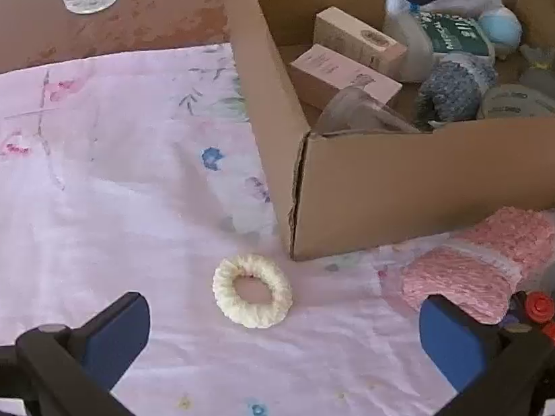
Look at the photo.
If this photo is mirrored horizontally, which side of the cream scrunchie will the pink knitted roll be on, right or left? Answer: Left.
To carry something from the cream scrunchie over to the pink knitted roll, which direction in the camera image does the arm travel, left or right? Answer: Right.
